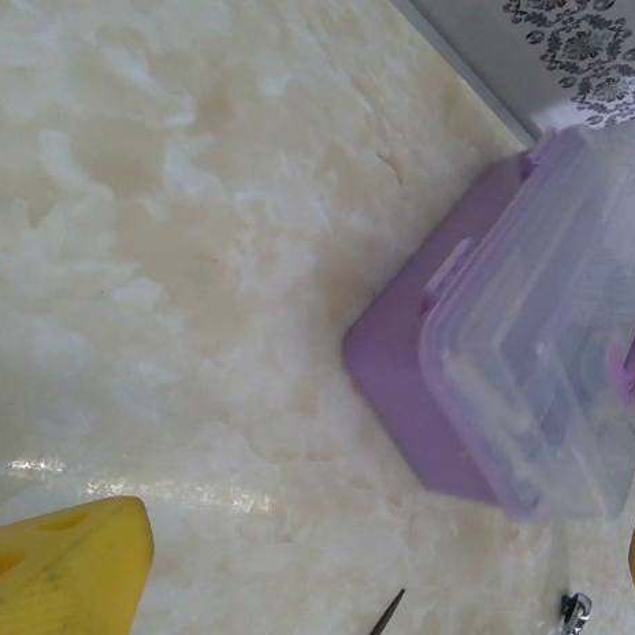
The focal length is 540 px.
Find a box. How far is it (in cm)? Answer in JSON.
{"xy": [534, 329], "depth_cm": 28.5}
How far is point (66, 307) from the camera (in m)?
0.214
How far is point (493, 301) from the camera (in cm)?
27.4
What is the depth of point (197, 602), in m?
0.246
